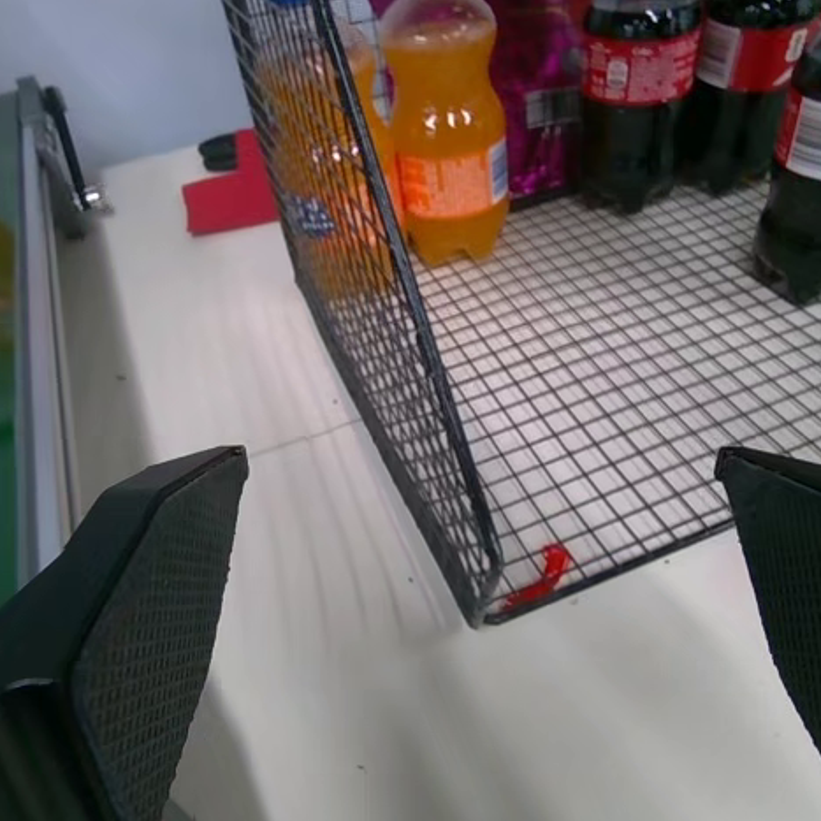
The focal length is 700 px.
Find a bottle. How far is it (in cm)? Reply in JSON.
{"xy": [440, 29], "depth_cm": 31.8}
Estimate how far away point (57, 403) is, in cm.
24.2
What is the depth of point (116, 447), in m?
0.33
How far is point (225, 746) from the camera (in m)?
0.21
